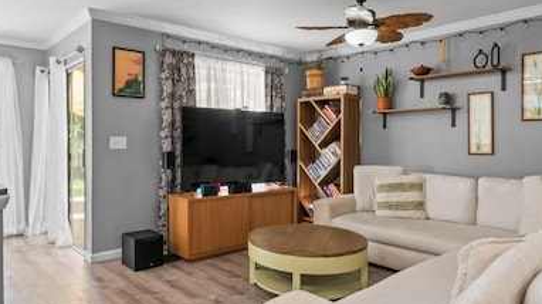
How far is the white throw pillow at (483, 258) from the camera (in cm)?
145.5
